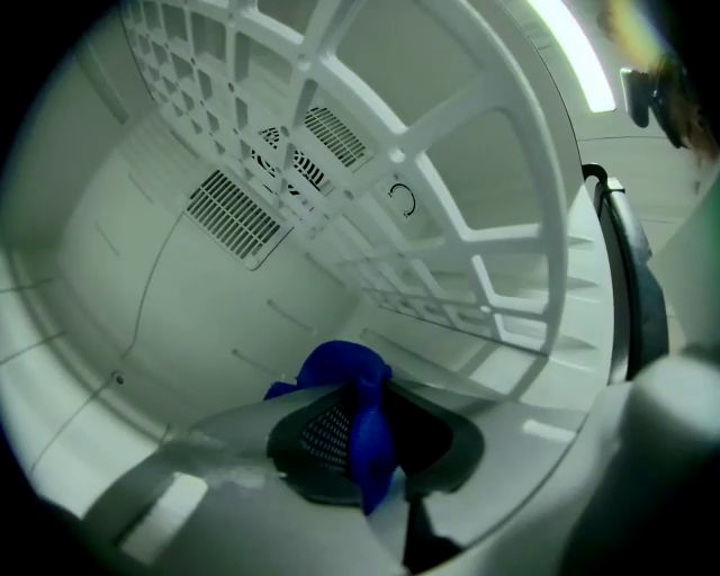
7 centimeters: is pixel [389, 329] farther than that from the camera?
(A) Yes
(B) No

A

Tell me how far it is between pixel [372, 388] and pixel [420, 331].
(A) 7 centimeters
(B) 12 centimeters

A

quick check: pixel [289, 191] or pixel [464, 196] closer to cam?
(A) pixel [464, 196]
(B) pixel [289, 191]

B

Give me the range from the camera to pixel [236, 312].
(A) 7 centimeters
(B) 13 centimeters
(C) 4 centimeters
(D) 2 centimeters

B

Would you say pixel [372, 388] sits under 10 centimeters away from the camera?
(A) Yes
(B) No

A

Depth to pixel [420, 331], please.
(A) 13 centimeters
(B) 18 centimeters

A

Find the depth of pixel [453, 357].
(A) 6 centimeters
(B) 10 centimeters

B

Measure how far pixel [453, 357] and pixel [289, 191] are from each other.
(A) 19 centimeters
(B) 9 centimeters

A

